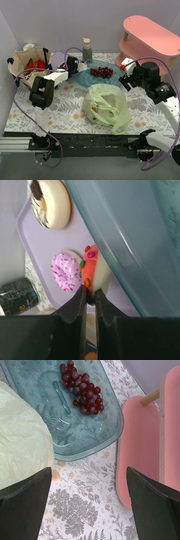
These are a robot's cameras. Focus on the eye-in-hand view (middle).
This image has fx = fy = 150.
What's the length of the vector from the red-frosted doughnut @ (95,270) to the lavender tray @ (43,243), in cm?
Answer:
about 19.8 cm
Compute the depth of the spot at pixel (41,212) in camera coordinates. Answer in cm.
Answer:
about 20.5 cm
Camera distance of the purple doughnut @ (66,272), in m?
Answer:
about 0.212 m
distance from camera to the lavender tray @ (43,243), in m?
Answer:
about 0.297 m
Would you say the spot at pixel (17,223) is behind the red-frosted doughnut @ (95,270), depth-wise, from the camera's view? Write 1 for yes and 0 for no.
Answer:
1
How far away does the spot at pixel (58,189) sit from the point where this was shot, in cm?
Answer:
about 17.7 cm
